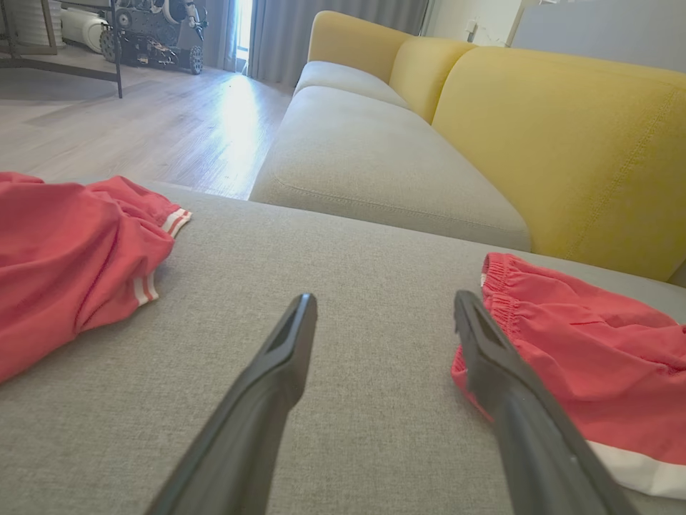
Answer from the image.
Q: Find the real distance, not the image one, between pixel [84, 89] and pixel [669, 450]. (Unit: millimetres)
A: 2542
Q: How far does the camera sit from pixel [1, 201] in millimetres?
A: 207
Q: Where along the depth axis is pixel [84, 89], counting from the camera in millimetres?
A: 1941
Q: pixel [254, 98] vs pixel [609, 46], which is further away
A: pixel [254, 98]
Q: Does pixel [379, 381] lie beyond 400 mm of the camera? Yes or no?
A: No.
